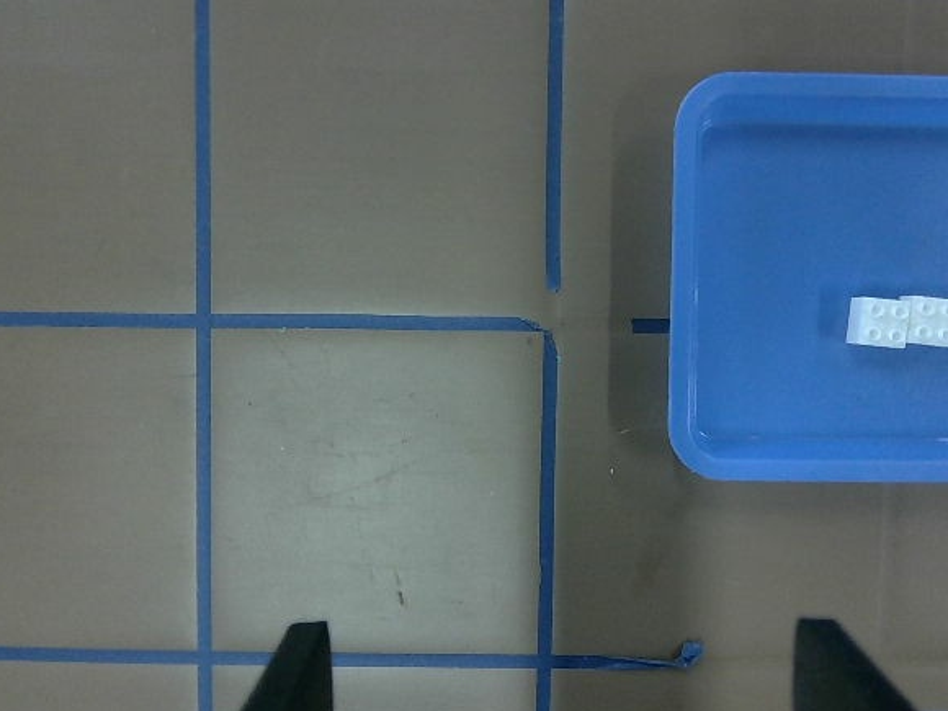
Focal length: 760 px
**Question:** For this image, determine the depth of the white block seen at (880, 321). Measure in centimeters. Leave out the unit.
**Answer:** 50.5

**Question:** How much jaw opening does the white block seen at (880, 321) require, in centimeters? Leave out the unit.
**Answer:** 3.9

